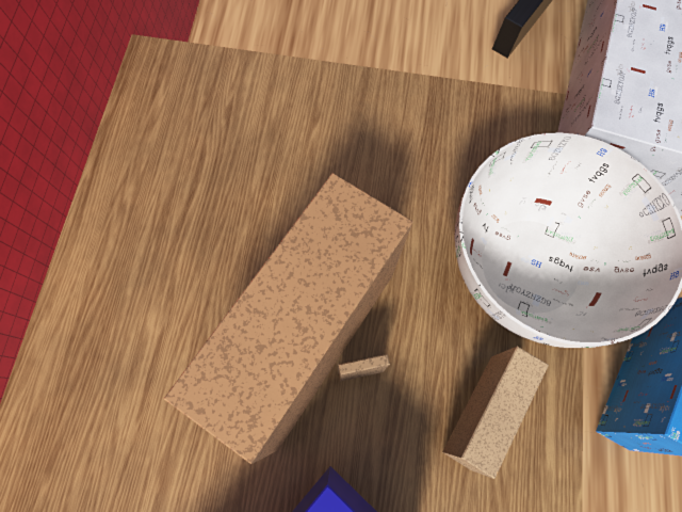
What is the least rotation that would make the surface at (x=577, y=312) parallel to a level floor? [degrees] Roughly 48 degrees.
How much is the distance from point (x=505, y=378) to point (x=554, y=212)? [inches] Roughly 6.5 inches.
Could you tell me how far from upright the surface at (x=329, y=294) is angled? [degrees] Roughly 90 degrees.
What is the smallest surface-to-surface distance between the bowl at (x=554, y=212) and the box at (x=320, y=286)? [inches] Roughly 1.5 inches.
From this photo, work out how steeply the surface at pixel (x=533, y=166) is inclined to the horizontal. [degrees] Roughly 69 degrees.
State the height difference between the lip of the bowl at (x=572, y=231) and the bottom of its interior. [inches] Roughly 3.1 inches.
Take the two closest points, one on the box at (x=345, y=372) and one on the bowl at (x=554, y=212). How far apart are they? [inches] Roughly 2.9 inches.
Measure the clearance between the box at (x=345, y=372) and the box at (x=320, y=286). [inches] Roughly 0.2 inches.
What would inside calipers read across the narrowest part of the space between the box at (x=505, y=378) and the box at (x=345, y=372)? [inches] Roughly 2.6 inches.
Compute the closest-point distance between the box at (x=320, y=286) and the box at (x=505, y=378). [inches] Roughly 3.9 inches.
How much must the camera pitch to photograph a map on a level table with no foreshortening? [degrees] Roughly 18 degrees.
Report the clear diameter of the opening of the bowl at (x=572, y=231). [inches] Roughly 5.9 inches.
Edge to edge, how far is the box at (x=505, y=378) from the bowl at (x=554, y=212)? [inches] Roughly 0.3 inches.
